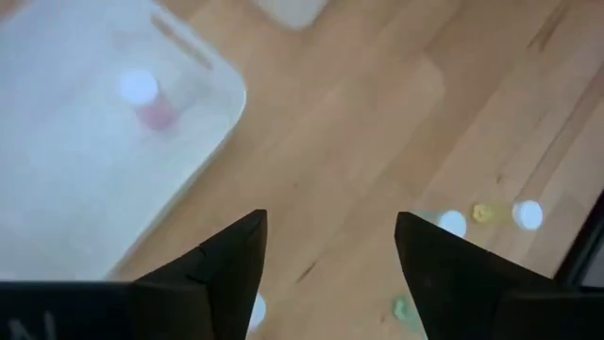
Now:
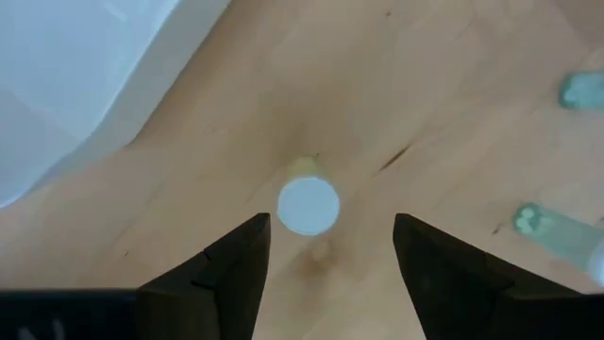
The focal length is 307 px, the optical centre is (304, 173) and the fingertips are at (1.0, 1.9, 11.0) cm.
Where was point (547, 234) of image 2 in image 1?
[414, 320]
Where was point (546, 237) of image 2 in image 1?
[414, 322]
